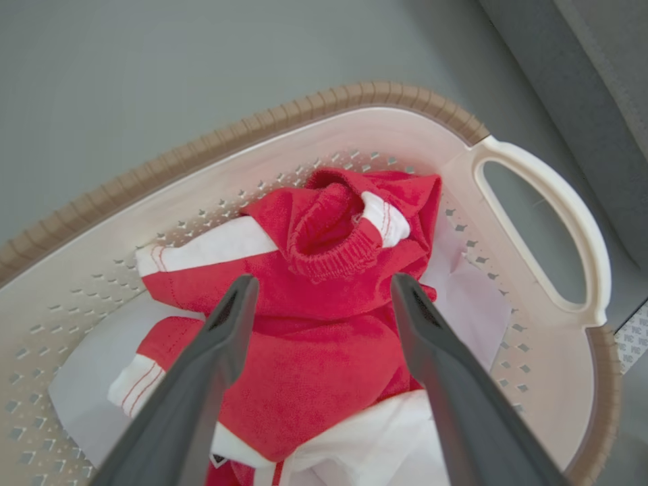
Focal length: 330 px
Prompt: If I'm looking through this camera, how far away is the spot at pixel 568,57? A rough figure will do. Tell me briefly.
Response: I'd estimate 277mm.

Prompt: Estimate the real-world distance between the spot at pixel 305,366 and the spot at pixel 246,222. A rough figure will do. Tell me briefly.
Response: That's roughly 85mm.

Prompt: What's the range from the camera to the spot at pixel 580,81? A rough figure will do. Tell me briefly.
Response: Approximately 279mm.

